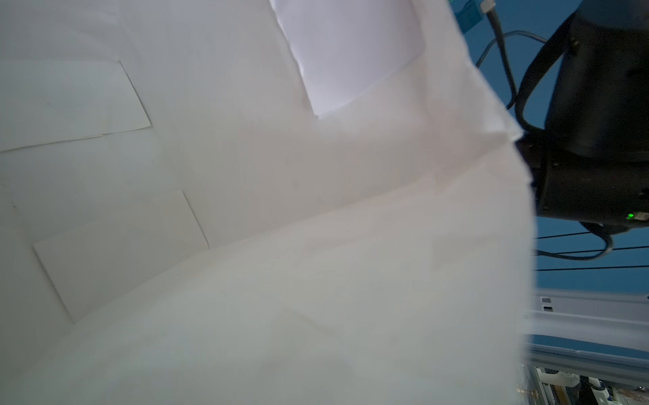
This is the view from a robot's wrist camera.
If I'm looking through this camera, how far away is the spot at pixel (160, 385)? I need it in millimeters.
114 mm.
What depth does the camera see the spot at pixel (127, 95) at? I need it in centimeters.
23.7 cm.
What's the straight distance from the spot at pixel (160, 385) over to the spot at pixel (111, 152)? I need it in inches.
8.4 in.
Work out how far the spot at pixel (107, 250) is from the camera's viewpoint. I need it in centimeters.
19.1 cm.
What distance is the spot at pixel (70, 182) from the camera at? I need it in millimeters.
201 mm.
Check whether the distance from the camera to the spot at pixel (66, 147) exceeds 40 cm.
No.
